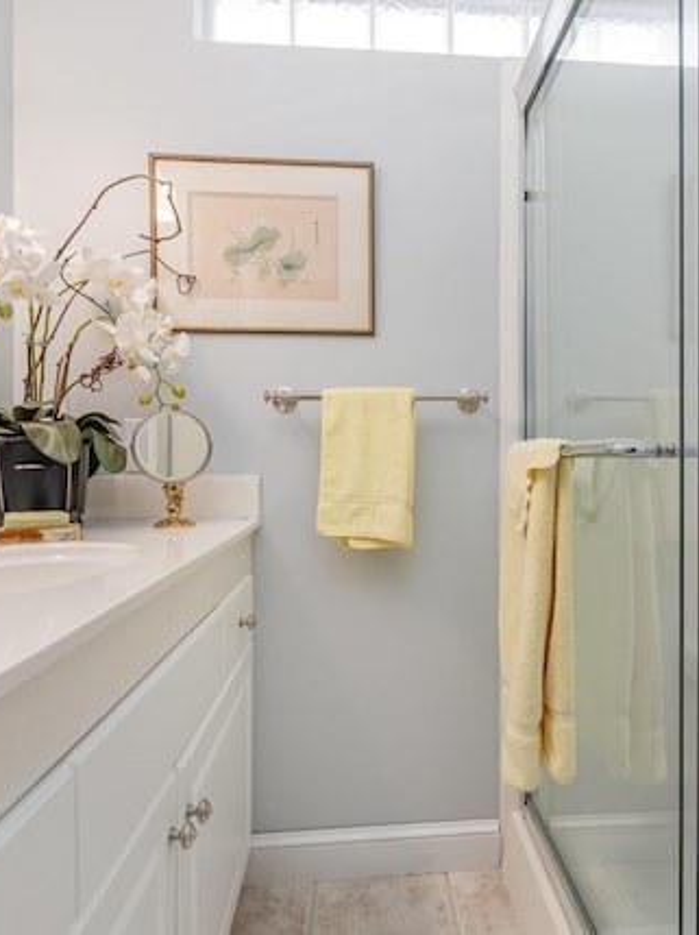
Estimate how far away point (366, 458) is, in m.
1.36
